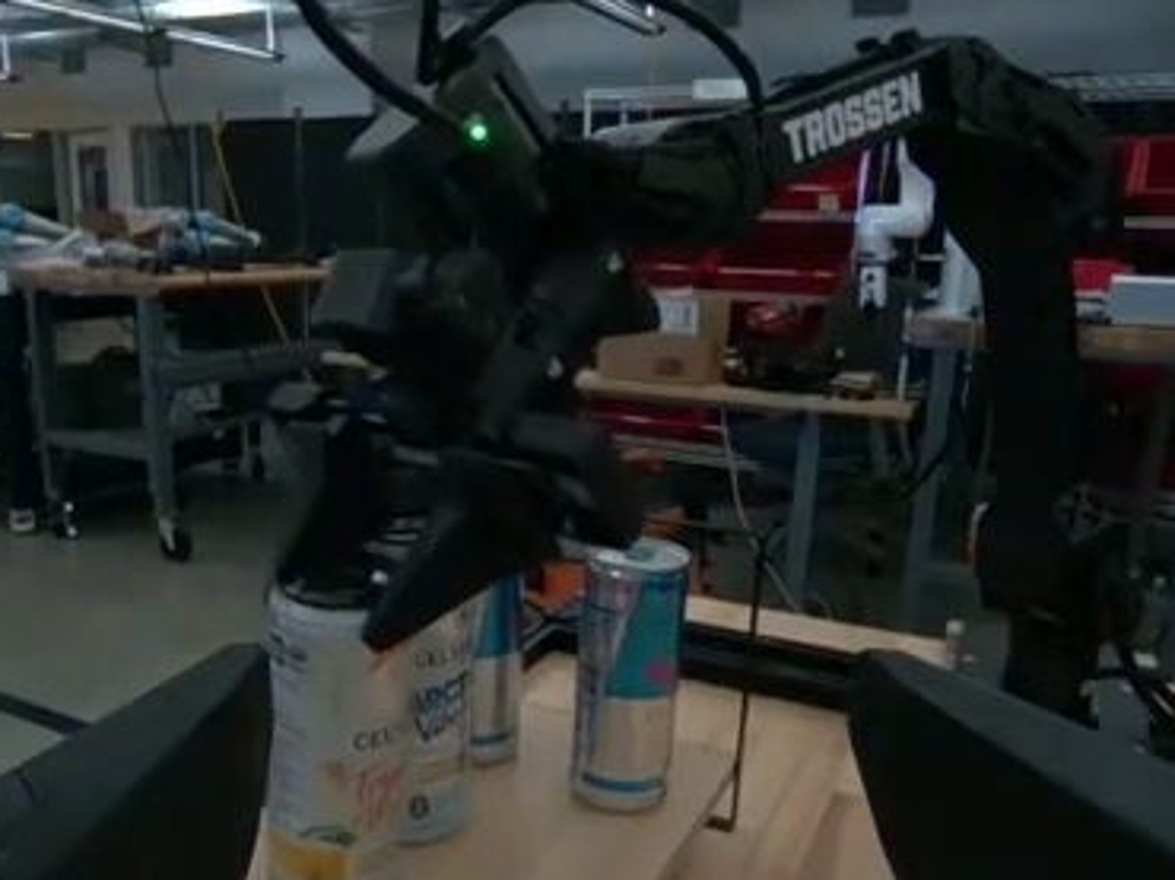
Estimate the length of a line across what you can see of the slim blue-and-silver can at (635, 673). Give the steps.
Real span ≈ 4.9 cm
Edge pixels: (578, 668), (676, 678)
Span in pixels = √((676 − 578)² + (678 − 668)²) = 99 px
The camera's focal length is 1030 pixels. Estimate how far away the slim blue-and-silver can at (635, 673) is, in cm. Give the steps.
Depth = focal length × real span ÷ span in pixels = 1030 × 4.9 ÷ 99 = 51.0 cm
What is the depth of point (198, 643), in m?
2.948
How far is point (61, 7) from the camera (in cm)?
496.8
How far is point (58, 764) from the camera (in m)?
0.070
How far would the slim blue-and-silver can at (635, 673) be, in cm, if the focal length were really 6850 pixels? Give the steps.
Depth = focal length × real span ÷ span in pixels = 6850 × 4.9 ÷ 99 = 339.0 cm
